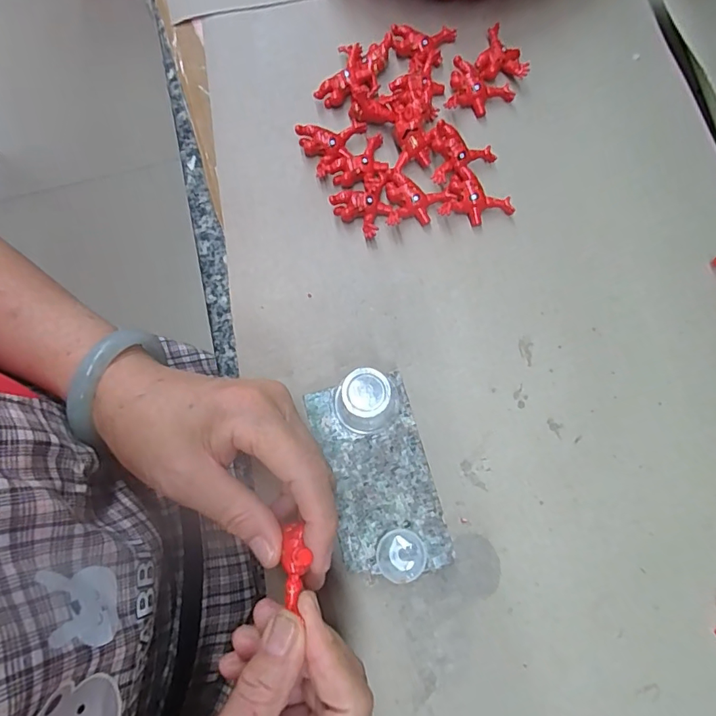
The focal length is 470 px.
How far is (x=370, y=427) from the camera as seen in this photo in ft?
0.90

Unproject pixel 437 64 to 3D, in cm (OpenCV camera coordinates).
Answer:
(6.0, -22.0, 35.4)

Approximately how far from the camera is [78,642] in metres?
0.18

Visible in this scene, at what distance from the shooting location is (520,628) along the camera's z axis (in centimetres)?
26.5

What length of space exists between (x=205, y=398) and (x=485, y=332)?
18.0 cm

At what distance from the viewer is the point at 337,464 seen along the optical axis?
27.1 centimetres

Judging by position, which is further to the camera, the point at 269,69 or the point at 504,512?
the point at 269,69

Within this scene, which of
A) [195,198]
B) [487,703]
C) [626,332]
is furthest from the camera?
[195,198]

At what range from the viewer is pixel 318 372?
301mm

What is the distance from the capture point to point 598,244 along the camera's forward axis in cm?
32.3

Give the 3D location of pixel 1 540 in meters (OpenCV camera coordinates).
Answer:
(-0.137, 0.070, 0.182)

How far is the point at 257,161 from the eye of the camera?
34.1cm

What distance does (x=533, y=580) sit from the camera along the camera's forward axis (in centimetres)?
27.1

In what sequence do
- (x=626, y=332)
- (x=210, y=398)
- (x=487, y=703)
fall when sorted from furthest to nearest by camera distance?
1. (x=626, y=332)
2. (x=487, y=703)
3. (x=210, y=398)

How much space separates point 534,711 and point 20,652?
0.813 feet

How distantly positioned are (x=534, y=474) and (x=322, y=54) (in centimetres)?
34.2

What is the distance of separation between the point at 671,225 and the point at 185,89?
0.37 m

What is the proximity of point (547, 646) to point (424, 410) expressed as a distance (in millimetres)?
146

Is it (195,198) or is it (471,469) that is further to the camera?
(195,198)

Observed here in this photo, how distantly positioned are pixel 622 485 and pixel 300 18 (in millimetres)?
408

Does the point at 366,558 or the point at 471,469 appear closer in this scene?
the point at 366,558

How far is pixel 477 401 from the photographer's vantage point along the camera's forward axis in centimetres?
29.6

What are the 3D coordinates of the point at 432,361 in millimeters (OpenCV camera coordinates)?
(48, 2, 302)
